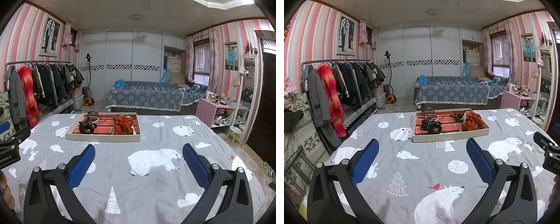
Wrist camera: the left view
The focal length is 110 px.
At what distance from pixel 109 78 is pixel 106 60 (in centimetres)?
63.7

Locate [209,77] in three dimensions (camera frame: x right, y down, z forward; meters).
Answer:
(1.793, -0.902, 2.122)

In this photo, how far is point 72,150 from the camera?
33.6 centimetres

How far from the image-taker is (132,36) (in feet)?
9.759

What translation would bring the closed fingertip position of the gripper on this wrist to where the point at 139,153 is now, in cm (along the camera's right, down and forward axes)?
(0.4, 10.5, 22.8)

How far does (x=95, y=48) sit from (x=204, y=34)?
3.601 m

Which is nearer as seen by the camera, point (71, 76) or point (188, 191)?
point (188, 191)

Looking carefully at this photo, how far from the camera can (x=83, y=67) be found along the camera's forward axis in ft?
10.437

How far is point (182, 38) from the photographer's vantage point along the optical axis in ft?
9.960

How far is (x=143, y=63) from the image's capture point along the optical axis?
340.0 cm

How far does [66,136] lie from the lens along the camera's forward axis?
1.258ft

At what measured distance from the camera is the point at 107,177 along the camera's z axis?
250 millimetres

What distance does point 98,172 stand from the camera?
26.4 cm

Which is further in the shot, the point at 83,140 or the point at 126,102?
the point at 126,102

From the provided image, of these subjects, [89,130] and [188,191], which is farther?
[89,130]

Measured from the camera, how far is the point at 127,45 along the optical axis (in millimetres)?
3085

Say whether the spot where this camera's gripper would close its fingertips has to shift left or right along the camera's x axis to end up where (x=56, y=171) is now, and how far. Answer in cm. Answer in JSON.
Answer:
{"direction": "left", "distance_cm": 5.6}

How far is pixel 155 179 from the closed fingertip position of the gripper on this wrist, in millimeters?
197

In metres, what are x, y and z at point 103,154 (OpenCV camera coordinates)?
(-0.124, 0.146, 0.340)

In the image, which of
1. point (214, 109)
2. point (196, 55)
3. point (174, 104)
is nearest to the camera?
point (214, 109)

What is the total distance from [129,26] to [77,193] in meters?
4.069

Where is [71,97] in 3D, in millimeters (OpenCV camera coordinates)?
(-1868, -447, 2546)

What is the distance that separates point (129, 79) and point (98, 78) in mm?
1088

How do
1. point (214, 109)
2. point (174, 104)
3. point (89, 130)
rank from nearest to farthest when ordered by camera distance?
point (89, 130) < point (214, 109) < point (174, 104)

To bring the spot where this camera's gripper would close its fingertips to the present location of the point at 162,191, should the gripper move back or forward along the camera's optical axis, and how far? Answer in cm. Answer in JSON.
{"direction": "forward", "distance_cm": 8.1}

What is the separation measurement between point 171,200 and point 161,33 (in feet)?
13.838

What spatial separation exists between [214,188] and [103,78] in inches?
151.01
